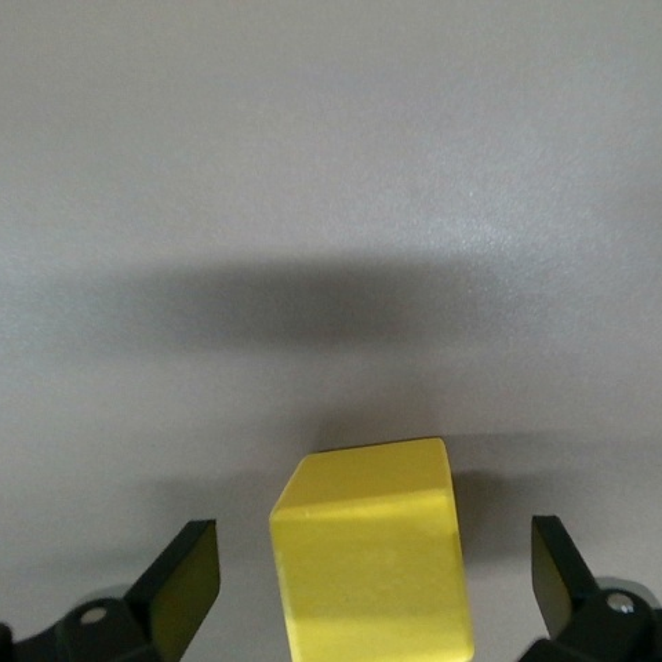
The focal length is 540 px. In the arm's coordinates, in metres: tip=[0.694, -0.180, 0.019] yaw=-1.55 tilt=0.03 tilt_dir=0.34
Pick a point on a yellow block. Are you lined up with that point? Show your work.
Yellow block: pixel (362, 520)
Going straight down, the gripper lands at: (375, 527)
Error right in the picture ≈ -0.002 m
Error up in the picture ≈ 0.013 m
Picture right, in the arm's axes = (cos(yaw), sin(yaw)) = (cos(-1.55), sin(-1.55)) = (0.021, -1.000)
Picture up, in the arm's axes = (-sin(yaw), cos(yaw)) = (1.000, 0.021)
Move = error right × picture right + error up × picture up = -0.002 × (0.021, -1.000) + 0.013 × (1.000, 0.021) = (0.013, 0.002) m
New position = tip + move = (0.694, -0.180) + (0.013, 0.002) = (0.707, -0.178) m
Length of the move = √(0.013² + 0.002²) = 0.013 m
Lined up (within 0.02 m)? 0.013 < 0.02, so yes
